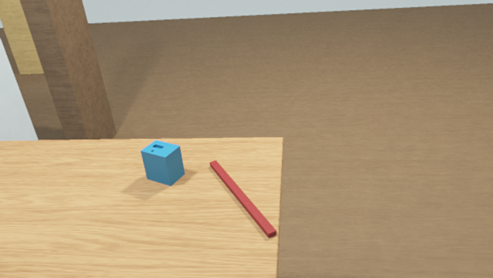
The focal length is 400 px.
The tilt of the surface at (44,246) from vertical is 90°.
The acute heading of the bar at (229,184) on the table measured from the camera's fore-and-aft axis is 24°.
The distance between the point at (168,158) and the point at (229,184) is 6 inches.
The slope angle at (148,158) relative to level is 90°.
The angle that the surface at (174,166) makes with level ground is 90°.
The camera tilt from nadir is 61°.
